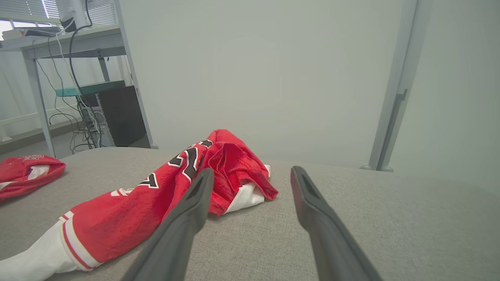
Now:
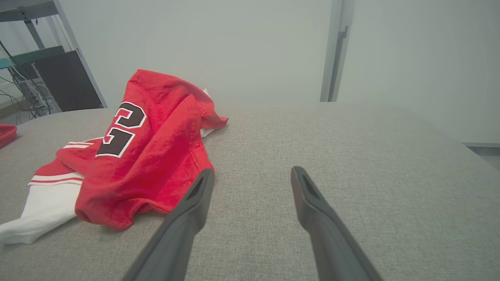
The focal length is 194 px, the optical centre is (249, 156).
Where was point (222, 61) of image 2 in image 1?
[268, 112]
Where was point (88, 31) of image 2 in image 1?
[149, 75]
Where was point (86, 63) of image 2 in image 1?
[142, 101]
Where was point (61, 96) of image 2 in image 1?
[113, 124]
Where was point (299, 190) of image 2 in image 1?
on the gripper
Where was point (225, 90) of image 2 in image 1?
[266, 140]
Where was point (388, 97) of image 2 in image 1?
[451, 166]
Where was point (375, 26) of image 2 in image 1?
[439, 91]
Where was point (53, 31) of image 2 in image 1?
[119, 66]
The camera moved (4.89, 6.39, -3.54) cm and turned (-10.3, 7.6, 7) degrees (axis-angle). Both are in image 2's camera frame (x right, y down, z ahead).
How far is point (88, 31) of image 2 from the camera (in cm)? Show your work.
Match in image 1: (149, 75)
Lens distortion: too large to triangulate
Depth ≈ 72.4 cm
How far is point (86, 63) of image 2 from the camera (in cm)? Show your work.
Match in image 1: (142, 101)
Lens distortion: small
Without the rotation = (142, 101) rotated by (10.3, -7.6, -7) degrees = (87, 71)
Shift in y = 71 - 63 = 8 px, too small to triangulate
Depth ≈ 79.8 cm
